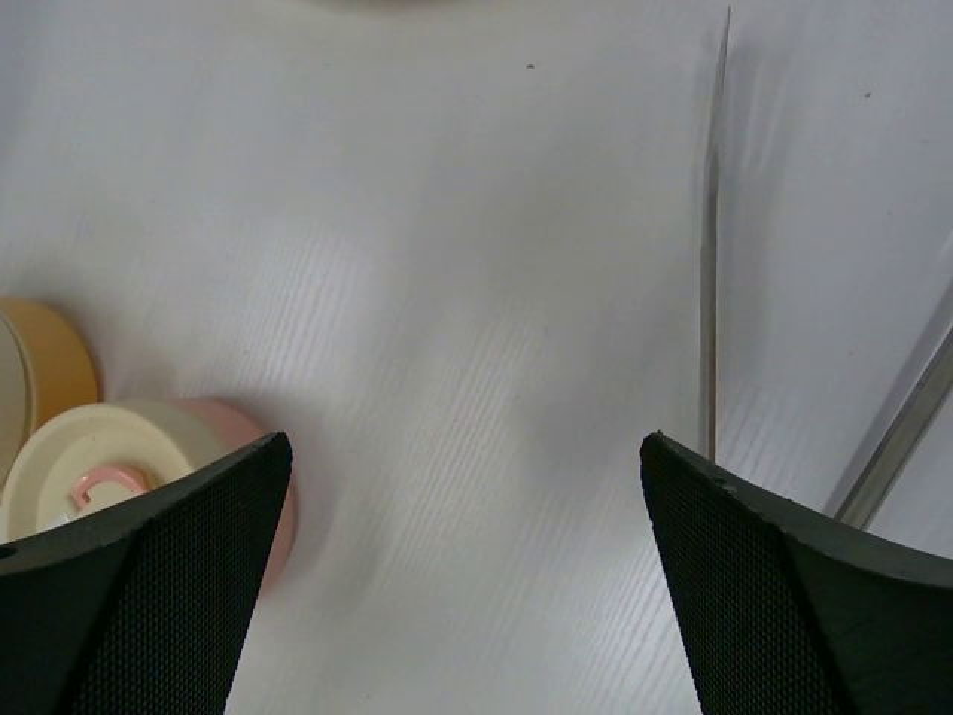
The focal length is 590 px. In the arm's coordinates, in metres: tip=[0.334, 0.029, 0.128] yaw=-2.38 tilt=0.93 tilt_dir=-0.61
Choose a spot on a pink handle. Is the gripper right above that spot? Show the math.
Pink handle: pixel (121, 475)
Going straight down, the gripper lands at: (529, 416)
Offset right in the image ≈ -0.161 m
Offset up in the image ≈ -0.025 m
Image right, in the arm's axes = (cos(yaw), sin(yaw)) = (cos(-2.38), sin(-2.38)) = (-0.724, -0.690)
Image up, in the arm's axes = (-sin(yaw), cos(yaw)) = (0.690, -0.724)
Move = offset right × image right + offset up × image up = -0.161 × (-0.724, -0.690) + (-0.025) × (0.690, -0.724) = (0.099, 0.129) m
New position = tip + move = (0.334, 0.029) + (0.099, 0.129) = (0.433, 0.158) m
Length of the move = √(0.099² + 0.129²) = 0.163 m
Lined up (within 0.02 m)? 0.163 ≥ 0.02, so no
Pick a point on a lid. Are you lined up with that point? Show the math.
Lid: pixel (97, 455)
Going straight down, the gripper lands at: (529, 416)
Offset right in the image ≈ -0.177 m
Offset up in the image ≈ -0.018 m
Image right, in the arm's axes = (cos(yaw), sin(yaw)) = (cos(-2.38), sin(-2.38)) = (-0.724, -0.690)
Image up, in the arm's axes = (-sin(yaw), cos(yaw)) = (0.690, -0.724)
Move = offset right × image right + offset up × image up = -0.177 × (-0.724, -0.690) + (-0.018) × (0.690, -0.724) = (0.116, 0.135) m
New position = tip + move = (0.334, 0.029) + (0.116, 0.135) = (0.450, 0.164) m
Length of the move = √(0.116² + 0.135²) = 0.178 m
Lined up (within 0.02 m)? 0.178 ≥ 0.02, so no
